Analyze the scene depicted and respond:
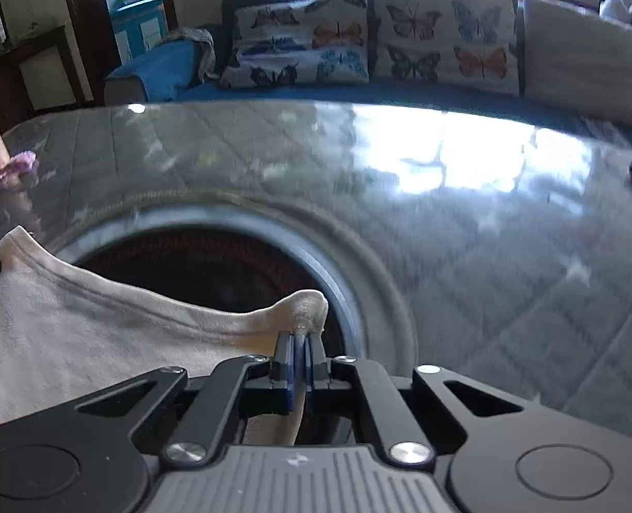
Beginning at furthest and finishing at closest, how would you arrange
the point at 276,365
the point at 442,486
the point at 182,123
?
the point at 182,123 → the point at 276,365 → the point at 442,486

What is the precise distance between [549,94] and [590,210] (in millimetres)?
1314

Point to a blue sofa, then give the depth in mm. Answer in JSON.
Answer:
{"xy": [164, 63], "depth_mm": 1235}

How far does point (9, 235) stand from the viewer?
242 mm

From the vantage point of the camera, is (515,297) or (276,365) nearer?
(276,365)

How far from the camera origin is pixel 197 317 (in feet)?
0.585

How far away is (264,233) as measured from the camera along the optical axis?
0.264 m

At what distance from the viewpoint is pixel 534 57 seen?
46.69 inches

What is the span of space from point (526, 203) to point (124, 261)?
1.026 feet

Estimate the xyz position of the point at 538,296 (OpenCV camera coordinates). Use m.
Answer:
(0.139, 0.025, 0.207)

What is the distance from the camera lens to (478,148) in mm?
332

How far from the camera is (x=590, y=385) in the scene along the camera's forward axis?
161 millimetres

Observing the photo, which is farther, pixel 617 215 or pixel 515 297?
pixel 617 215

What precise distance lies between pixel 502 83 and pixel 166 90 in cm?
130.2

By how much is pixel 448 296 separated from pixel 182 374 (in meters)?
0.170

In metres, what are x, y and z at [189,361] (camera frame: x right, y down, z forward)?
(-0.059, 0.049, 0.167)

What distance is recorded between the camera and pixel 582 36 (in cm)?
104.4

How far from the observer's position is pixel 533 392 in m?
0.165
